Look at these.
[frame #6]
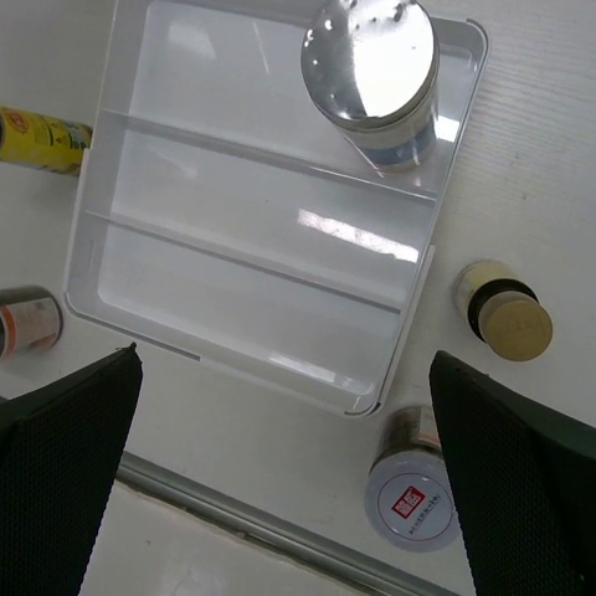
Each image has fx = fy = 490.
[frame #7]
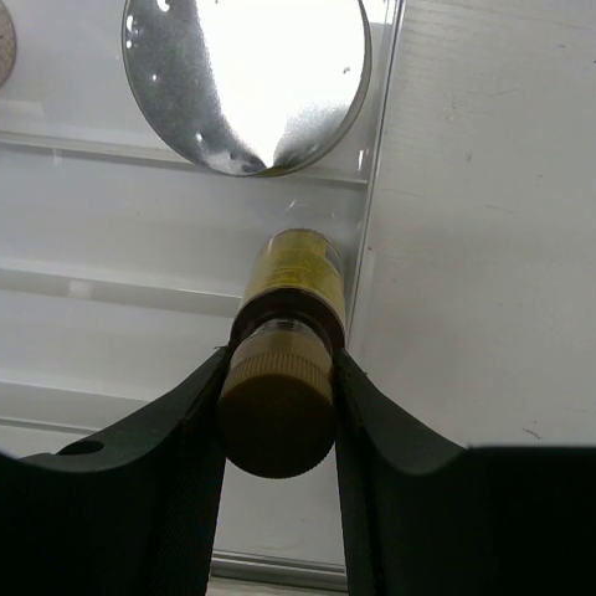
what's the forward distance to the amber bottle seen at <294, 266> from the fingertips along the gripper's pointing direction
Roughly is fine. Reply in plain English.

38 mm more.

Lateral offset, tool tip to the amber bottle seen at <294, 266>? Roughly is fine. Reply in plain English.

Something like 3 mm to the right.

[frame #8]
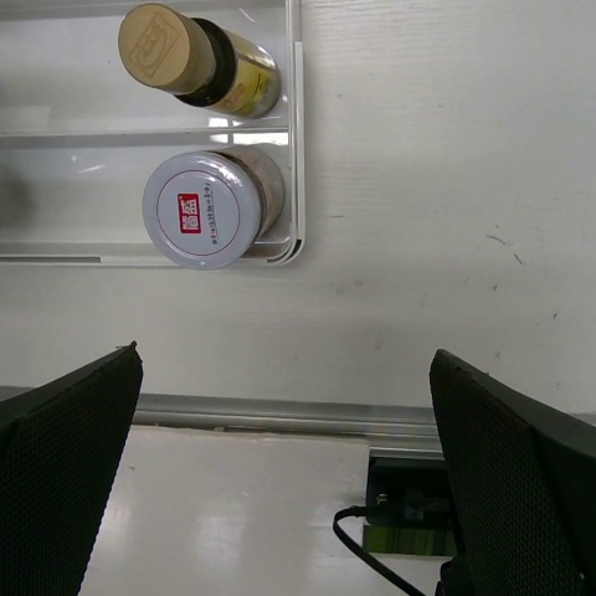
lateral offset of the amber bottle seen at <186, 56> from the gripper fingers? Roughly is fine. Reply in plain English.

Best guess: 37 mm to the left.

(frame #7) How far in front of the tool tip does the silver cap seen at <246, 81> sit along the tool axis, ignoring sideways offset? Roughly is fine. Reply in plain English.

Approx. 29 mm.

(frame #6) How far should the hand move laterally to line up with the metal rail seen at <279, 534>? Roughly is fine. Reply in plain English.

Looks like 16 mm to the left.

